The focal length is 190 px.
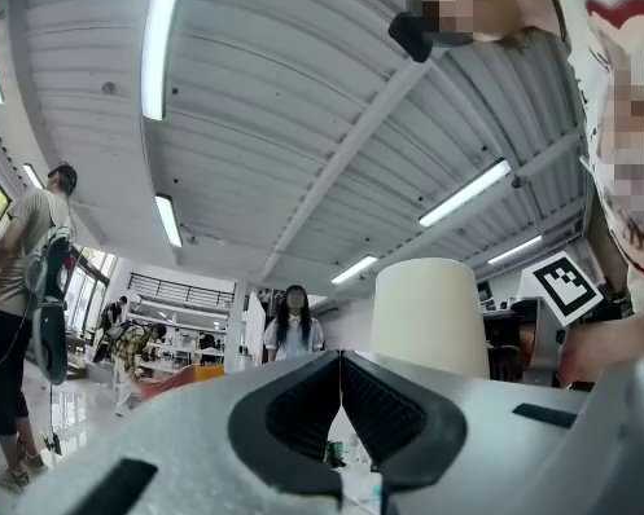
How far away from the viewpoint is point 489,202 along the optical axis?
7.484ft

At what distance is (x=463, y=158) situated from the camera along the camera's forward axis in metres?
1.837

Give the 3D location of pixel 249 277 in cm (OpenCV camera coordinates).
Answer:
(-179.2, 49.5, 469.7)

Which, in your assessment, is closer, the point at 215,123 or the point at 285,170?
the point at 215,123

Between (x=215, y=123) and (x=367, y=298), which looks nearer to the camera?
(x=215, y=123)

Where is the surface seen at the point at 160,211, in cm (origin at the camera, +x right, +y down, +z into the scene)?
(-209.2, -58.2, 211.5)

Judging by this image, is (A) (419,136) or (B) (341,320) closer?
(A) (419,136)

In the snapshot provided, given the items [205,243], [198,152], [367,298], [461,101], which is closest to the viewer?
[461,101]

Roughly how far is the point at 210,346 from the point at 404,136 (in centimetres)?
573.4

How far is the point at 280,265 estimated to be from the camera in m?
4.467

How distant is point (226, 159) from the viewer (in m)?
1.986

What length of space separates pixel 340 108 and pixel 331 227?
182.8cm

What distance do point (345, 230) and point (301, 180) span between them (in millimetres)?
1227

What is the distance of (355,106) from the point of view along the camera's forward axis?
1497 millimetres

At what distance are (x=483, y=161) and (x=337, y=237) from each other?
248.8 centimetres

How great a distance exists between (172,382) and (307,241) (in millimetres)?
2905

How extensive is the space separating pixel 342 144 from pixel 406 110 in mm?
699

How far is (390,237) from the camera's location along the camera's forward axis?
3.397 m

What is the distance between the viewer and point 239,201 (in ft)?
8.517

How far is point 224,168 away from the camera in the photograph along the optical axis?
209.6 cm

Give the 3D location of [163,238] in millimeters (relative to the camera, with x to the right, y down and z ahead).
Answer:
(-3075, -356, 3267)

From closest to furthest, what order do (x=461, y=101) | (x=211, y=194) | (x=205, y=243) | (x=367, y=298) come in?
(x=461, y=101) < (x=211, y=194) < (x=205, y=243) < (x=367, y=298)

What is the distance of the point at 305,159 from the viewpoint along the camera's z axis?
2038mm
